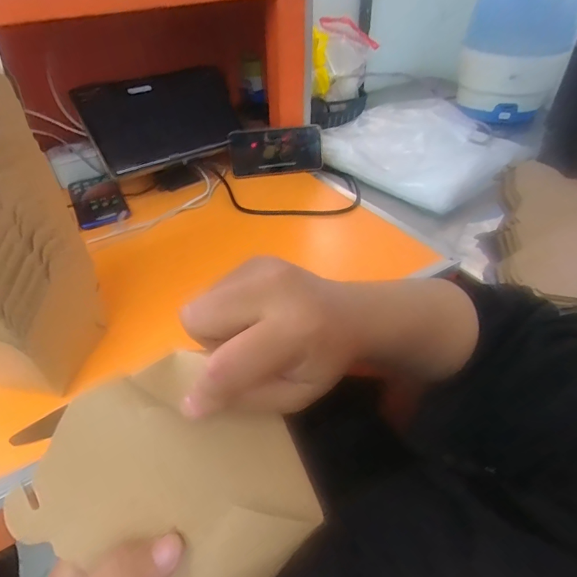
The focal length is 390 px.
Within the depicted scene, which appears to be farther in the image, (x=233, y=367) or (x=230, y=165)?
(x=230, y=165)

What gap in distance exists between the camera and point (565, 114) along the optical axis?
68.5 cm

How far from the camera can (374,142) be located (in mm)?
711

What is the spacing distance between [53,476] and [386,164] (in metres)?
0.671

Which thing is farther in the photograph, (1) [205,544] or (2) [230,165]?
(2) [230,165]

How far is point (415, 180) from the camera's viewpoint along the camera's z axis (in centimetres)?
67.3

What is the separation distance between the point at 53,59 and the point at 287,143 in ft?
1.351

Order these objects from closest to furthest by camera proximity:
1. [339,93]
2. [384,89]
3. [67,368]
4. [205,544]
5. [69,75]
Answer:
[205,544]
[67,368]
[69,75]
[339,93]
[384,89]

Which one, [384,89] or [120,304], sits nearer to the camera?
[120,304]

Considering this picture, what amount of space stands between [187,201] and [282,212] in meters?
0.159

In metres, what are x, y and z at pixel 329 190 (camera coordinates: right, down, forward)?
(0.070, -0.169, 0.676)

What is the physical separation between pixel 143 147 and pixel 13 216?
48.7 centimetres

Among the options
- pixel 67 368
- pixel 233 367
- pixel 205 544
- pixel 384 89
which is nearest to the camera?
pixel 233 367

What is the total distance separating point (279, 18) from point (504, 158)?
44.8 centimetres

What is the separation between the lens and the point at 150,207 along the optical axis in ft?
2.068

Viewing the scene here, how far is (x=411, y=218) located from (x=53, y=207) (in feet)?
1.763

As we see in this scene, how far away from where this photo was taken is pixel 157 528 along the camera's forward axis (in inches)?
6.74

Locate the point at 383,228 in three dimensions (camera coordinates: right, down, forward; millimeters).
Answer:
(143, -90, 592)

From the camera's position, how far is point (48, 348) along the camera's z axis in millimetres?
338

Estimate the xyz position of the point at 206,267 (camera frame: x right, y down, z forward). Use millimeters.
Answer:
(-117, -31, 559)

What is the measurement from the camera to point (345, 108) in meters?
0.867

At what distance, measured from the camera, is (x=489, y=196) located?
61.0 centimetres

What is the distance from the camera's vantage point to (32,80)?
65.0cm
